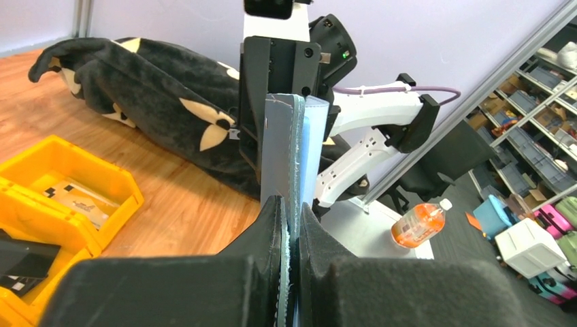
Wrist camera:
distance camera point x=541, y=148
Answer:
about 404.2 cm
distance camera point x=522, y=122
Answer:
about 441.9 cm
distance camera point x=124, y=67
Answer:
about 49.8 cm
distance camera point x=337, y=197
Answer:
about 63.3 cm
distance camera point x=56, y=160
Answer:
about 51.2 cm
